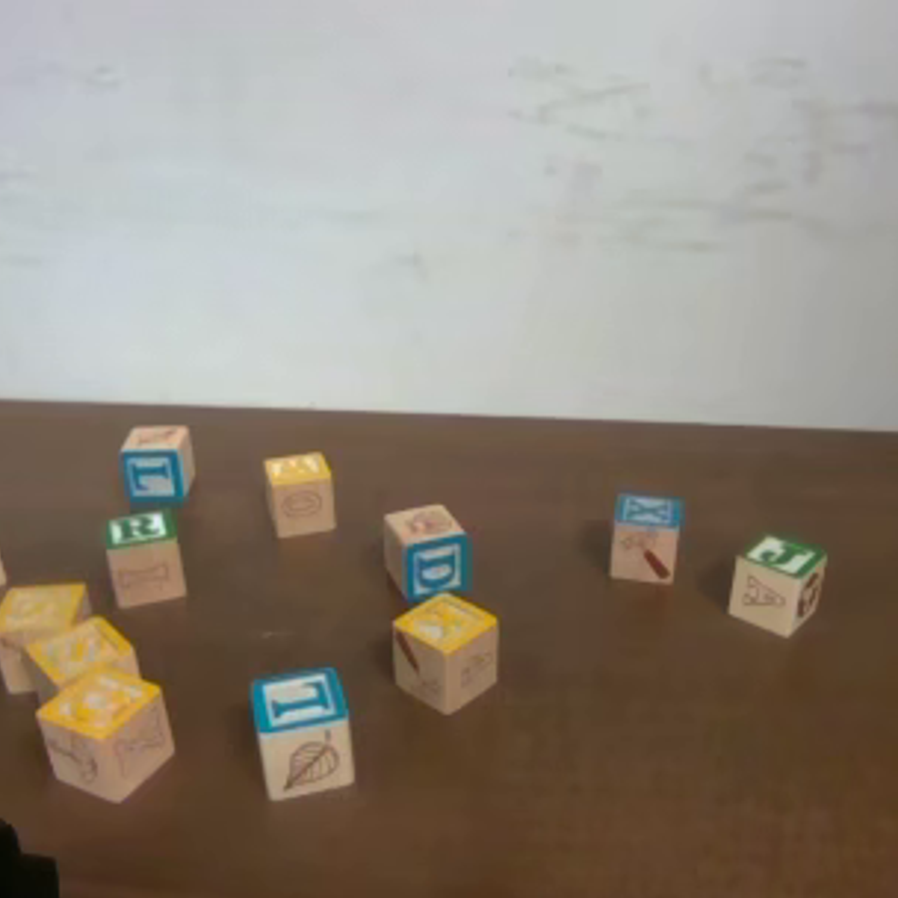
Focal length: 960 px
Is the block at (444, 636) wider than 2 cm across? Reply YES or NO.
YES
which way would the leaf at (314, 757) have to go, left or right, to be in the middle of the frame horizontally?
Right
